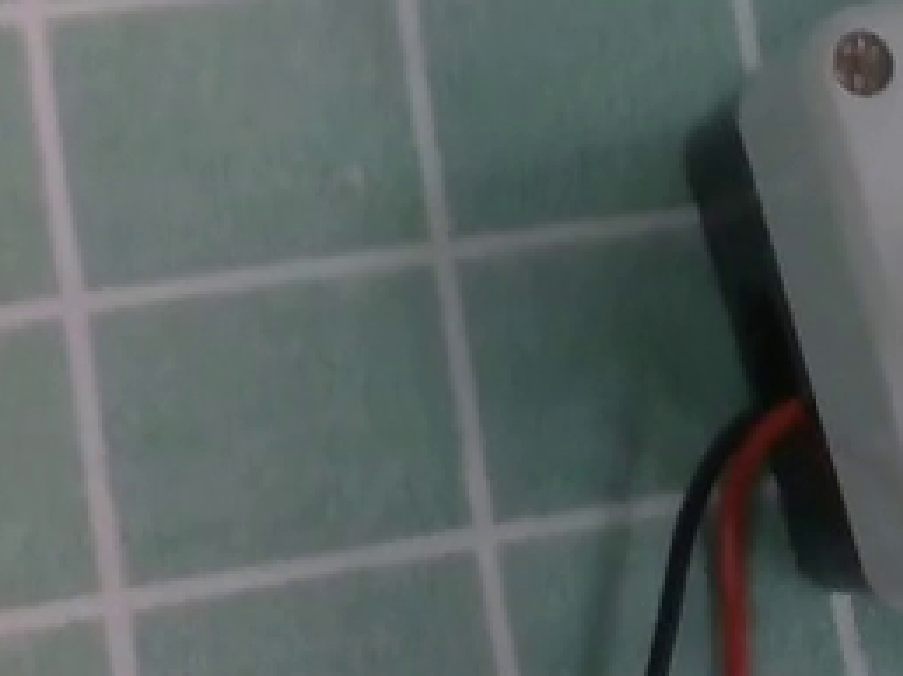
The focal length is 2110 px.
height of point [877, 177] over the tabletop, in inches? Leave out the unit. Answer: 2.5
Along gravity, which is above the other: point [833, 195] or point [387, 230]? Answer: point [833, 195]
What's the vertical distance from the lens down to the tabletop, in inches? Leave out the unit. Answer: 11.2
